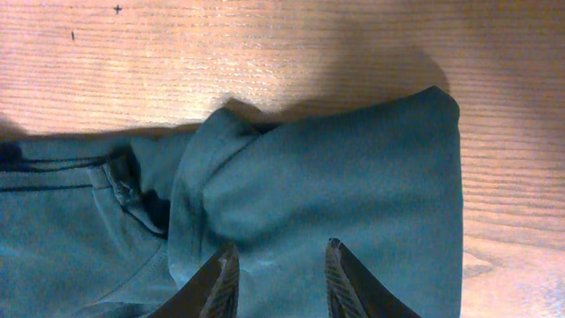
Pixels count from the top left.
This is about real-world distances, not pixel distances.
* **range pixel <430, 92> to pixel <229, 258>:** 0.16 metres
* **depth to pixel <229, 258>:** 0.08 metres
* **pixel <365, 118> ↔ pixel <318, 31> distance:** 0.07 metres
* **camera depth of pixel <430, 92>:** 0.18 metres
